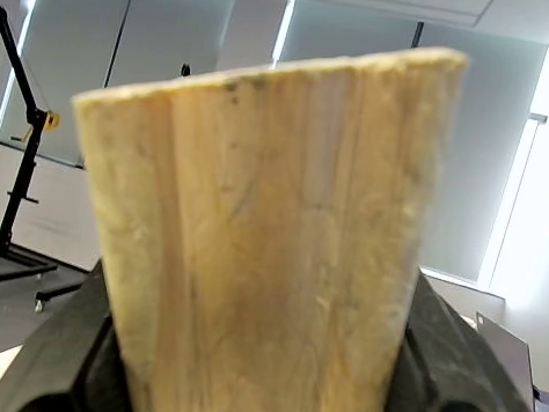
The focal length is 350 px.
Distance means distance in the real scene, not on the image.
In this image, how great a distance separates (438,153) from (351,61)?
0.019 metres

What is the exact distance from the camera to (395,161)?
0.053m

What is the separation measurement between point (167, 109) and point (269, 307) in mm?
36

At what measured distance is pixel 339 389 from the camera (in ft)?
0.203

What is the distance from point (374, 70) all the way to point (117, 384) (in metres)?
0.065

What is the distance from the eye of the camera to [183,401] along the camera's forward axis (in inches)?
2.48

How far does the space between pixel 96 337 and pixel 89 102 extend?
0.038 m

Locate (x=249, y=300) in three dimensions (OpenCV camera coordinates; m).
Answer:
(-0.004, 0.016, 0.060)

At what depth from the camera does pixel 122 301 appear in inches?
2.32

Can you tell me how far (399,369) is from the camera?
6.0 centimetres

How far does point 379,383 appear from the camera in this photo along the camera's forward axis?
0.061 m

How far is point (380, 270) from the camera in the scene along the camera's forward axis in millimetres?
57

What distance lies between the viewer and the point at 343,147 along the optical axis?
5.3 centimetres

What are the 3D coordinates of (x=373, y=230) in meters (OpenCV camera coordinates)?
(0.016, 0.004, 0.056)

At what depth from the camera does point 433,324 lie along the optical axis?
0.062 metres

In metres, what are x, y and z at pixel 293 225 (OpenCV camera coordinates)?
(0.003, 0.003, 0.057)

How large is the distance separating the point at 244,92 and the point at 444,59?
0.094 feet
